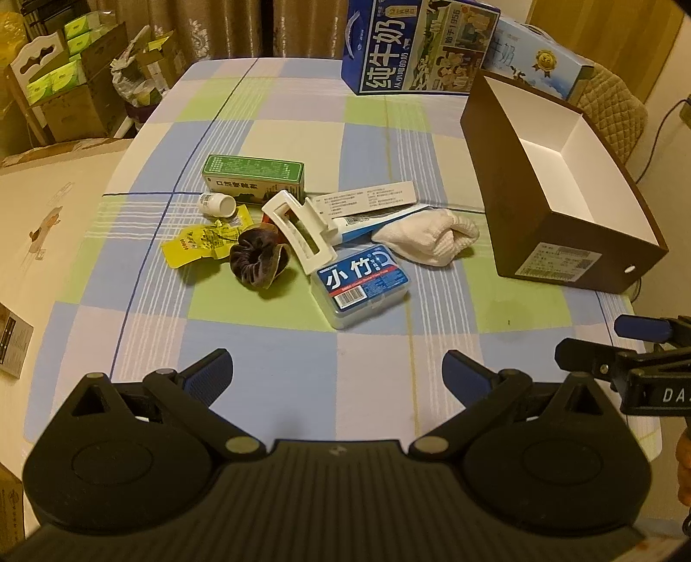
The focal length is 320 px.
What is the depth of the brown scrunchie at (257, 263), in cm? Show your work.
True size ≈ 6.4 cm
Edge pixels: (236, 278), (282, 233)
Size in pixels = √((282 - 236)² + (278 - 233)²) = 64 px
Depth = focal length · true size / size in pixels = 320 · 6.4 / 64 = 32.0 cm
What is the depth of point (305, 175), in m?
0.411
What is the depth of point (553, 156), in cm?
51.5
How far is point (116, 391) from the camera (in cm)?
7.0
